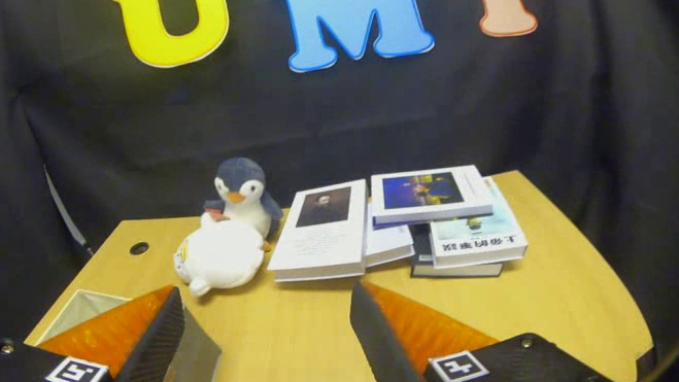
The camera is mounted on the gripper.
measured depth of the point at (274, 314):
21 inches
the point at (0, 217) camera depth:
23 inches
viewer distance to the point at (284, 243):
24 inches
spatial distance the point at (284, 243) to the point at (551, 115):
31 inches
